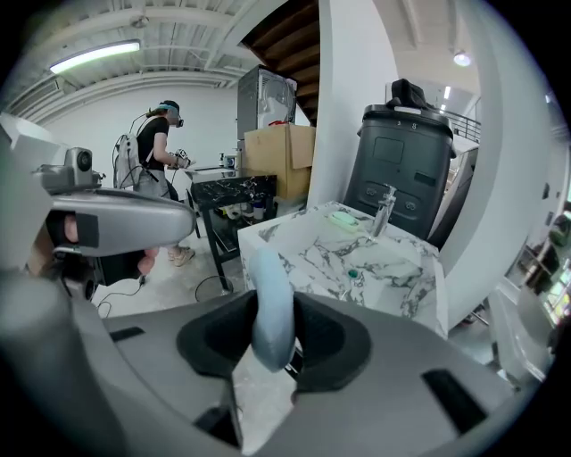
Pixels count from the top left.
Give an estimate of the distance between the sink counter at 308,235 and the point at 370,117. 0.738 metres
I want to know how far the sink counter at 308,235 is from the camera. 0.481 metres
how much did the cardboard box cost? Can't tell the box's price from a photo.
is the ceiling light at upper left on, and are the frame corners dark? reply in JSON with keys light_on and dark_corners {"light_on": true, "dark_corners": true}
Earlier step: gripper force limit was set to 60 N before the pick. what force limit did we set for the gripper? 60 N
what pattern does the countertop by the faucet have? White with grey marble-style veining
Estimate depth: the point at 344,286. 0.376 metres
